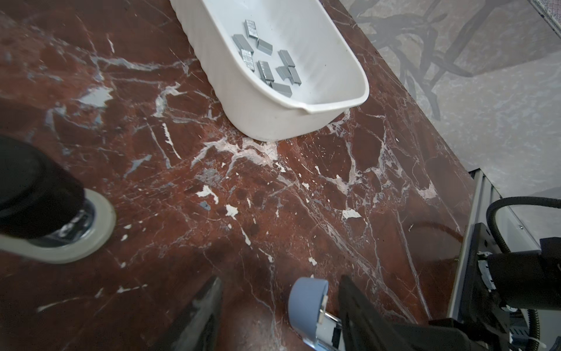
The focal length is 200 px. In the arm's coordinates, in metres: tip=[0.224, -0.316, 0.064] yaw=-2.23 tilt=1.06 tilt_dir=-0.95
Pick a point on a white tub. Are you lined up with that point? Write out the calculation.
White tub: pixel (334, 106)
Going straight down, the gripper lands at: (240, 291)
Offset right in the picture ≈ 0.044 m
Offset up in the picture ≈ 0.124 m
Picture right, in the arm's axes = (cos(yaw), sin(yaw)) = (cos(-2.23), sin(-2.23)) = (-0.612, -0.790)
Picture up, in the arm's axes = (-sin(yaw), cos(yaw)) = (0.790, -0.612)
Move = offset right * picture right + offset up * picture up = 0.044 * (-0.612, -0.790) + 0.124 * (0.790, -0.612) = (0.071, -0.111) m
New position = tip + move = (0.224, -0.316) + (0.071, -0.111) = (0.295, -0.427) m
Distance to move = sqrt(0.071^2 + (-0.111)^2) = 0.132 m
Lined up (within 0.02 m)? 0.132 >= 0.02, so no
